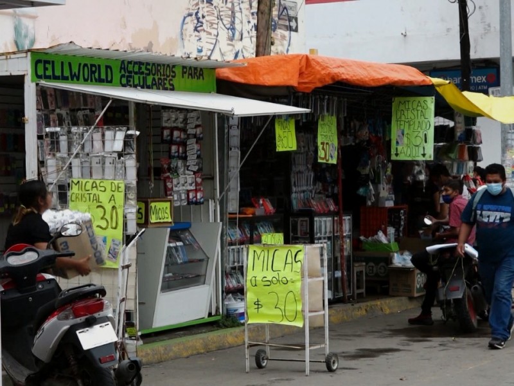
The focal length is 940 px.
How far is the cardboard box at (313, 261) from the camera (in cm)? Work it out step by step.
Edge pixels: (313, 244), (312, 278)
Real size ≈ 29.5 cm
Size in pixels = √((313 - 312)² + (278 - 244)²) = 34 px
Distance = focal length × real size / size in pixels = 940 × 29.5 / 34 = 815.6 cm
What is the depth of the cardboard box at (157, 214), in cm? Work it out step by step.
Edge pixels: (136, 211), (173, 211)
Real size ≈ 36.1 cm
Size in pixels = 173 - 136 = 37 px
Distance = focal length × real size / size in pixels = 940 × 36.1 / 37 = 917.1 cm
